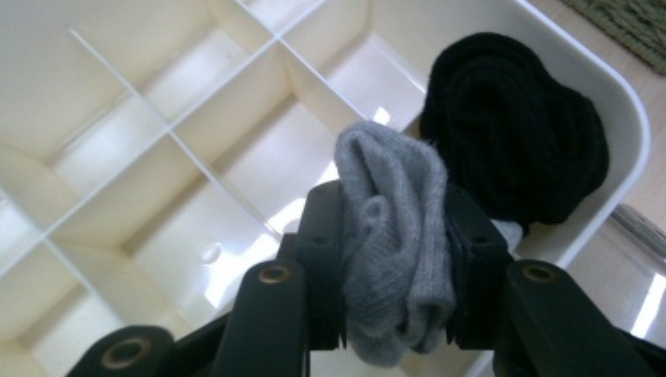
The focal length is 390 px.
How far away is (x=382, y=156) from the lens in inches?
3.61

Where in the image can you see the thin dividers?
[211,174]

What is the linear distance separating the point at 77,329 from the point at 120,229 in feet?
0.166

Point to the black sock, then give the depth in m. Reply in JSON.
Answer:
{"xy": [515, 125], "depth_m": 0.110}

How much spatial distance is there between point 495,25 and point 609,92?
4.7 cm

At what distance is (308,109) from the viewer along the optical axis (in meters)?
0.202

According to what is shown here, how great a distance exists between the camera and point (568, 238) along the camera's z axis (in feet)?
0.377

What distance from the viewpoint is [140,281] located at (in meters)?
0.175

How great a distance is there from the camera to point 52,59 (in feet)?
0.538

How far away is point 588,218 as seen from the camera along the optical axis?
11.4 centimetres

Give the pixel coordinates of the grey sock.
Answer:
[395,242]

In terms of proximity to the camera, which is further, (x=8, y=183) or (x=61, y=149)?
(x=61, y=149)

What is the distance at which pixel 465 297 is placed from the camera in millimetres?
75

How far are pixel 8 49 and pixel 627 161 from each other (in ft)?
0.733

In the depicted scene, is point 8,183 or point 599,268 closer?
point 8,183

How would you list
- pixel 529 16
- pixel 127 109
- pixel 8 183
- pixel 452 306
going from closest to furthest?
1. pixel 452 306
2. pixel 529 16
3. pixel 8 183
4. pixel 127 109

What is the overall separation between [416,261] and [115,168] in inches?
6.75

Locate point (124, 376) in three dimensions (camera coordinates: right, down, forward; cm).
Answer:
(-2.8, 2.5, 5.2)

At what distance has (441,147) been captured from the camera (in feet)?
0.451

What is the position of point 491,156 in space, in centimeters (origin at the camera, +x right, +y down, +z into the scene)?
(4.9, -1.0, 11.7)
